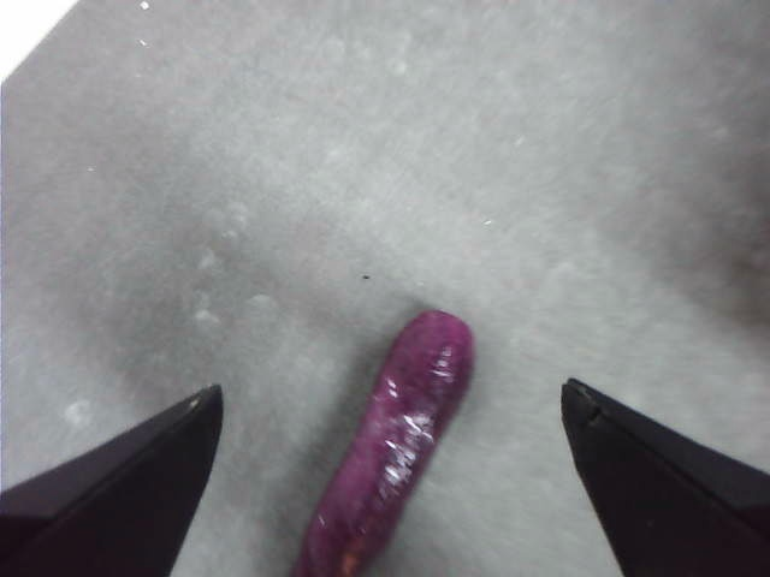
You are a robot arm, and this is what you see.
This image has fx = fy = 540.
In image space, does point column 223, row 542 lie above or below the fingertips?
below
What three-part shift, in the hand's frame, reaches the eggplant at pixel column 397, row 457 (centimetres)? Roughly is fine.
right 0 cm, down 8 cm and forward 8 cm
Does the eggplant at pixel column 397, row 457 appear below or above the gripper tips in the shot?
below
